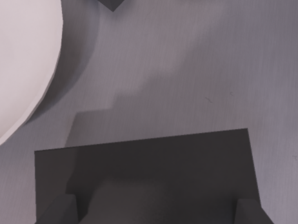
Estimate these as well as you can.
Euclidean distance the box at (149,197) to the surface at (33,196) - 9.1 centimetres.
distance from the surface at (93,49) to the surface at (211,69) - 9.2 centimetres.
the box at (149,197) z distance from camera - 12.1 centimetres.
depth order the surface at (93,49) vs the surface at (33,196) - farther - The surface at (93,49).
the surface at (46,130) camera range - 17.1 centimetres.
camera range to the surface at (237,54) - 18.2 centimetres.
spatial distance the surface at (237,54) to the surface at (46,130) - 15.4 centimetres.
